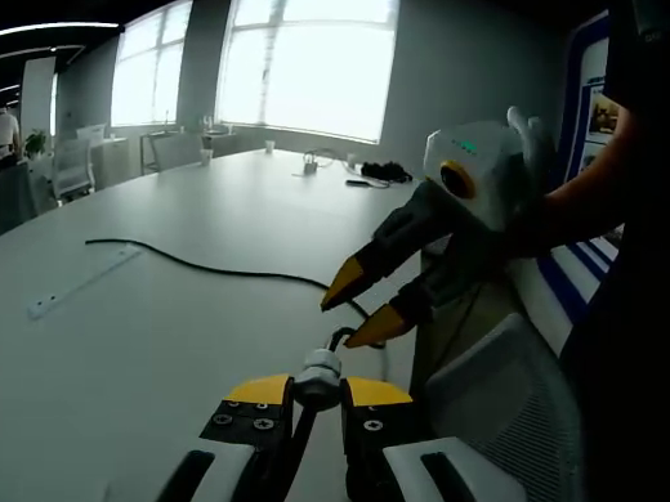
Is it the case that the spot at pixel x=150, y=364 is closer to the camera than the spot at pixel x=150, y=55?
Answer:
Yes
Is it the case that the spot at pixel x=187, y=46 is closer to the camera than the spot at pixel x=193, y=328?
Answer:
No
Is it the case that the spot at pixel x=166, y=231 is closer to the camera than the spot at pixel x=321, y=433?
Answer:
No
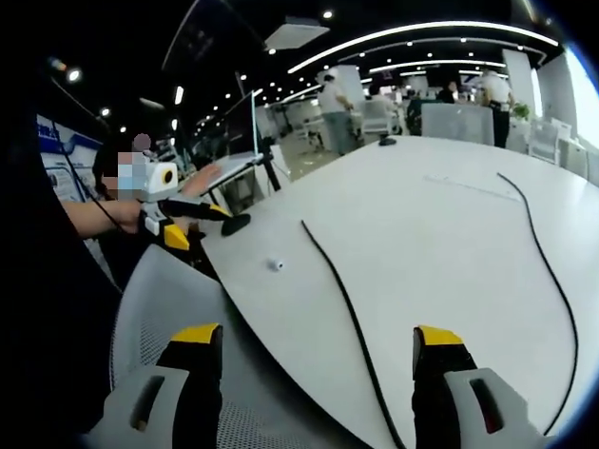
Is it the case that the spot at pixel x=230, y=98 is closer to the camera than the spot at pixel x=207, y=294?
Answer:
No
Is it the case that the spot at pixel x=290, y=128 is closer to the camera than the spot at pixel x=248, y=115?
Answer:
No
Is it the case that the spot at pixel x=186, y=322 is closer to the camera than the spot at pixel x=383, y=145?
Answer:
Yes
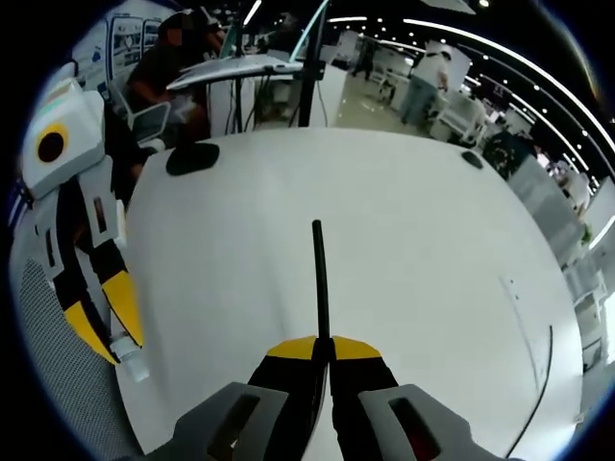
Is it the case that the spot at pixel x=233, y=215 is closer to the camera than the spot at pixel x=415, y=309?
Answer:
No
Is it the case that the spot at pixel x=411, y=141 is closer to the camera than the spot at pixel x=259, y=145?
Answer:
No
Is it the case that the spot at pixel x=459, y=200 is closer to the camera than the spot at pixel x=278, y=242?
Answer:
No
